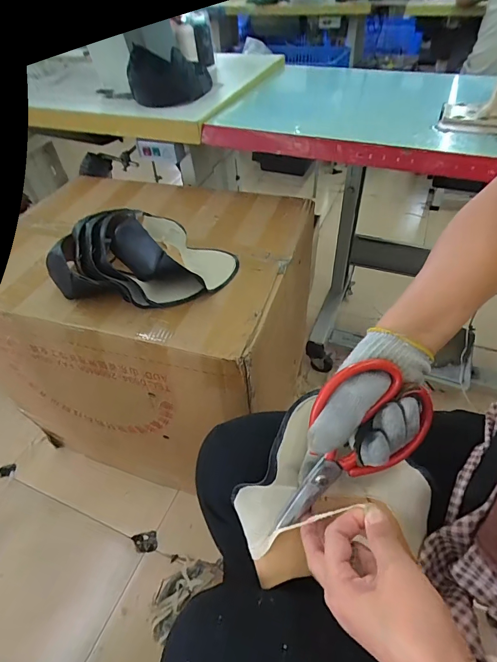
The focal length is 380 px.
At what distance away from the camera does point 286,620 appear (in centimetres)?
29.2

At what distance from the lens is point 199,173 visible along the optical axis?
1.302 meters

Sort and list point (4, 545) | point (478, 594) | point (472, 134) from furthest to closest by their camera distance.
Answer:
point (4, 545) → point (472, 134) → point (478, 594)

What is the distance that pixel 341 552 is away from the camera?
0.277 meters

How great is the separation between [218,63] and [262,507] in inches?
47.37

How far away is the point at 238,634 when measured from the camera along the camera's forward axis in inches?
11.05

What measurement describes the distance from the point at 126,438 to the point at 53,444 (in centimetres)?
43.4

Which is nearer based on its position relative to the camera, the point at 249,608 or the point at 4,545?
the point at 249,608

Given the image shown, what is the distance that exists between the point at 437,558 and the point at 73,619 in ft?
2.881

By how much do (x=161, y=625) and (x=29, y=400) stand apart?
0.525 meters

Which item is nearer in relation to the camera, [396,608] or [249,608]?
[396,608]

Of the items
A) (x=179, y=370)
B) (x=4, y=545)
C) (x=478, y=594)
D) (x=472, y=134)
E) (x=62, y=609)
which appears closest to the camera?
(x=478, y=594)

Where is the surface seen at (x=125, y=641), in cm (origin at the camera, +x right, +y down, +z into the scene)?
(-26.7, 67.5, 82.2)

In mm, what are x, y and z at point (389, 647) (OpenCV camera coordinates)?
(84, 188, 225)

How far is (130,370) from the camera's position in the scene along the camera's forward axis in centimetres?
63.8

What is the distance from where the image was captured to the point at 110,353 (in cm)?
62.4

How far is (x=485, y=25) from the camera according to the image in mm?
1483

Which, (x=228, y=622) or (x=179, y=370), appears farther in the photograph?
(x=179, y=370)

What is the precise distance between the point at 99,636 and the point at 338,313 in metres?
1.132

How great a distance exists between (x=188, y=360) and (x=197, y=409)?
0.437 ft

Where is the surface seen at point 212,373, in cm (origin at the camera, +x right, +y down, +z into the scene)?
(-5.5, 6.5, 57.8)

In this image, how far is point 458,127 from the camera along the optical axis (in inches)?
28.69

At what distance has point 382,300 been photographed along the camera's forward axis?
1.407m
